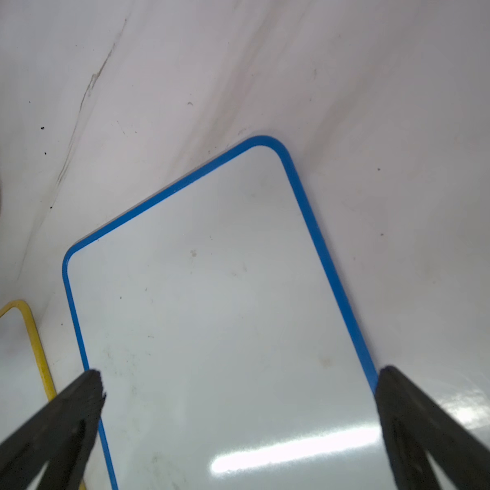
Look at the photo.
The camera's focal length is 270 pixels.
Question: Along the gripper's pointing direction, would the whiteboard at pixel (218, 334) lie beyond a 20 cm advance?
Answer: No.

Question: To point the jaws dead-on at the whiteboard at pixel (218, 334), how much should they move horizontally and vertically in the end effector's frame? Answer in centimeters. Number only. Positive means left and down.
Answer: (1.4, 5.3)

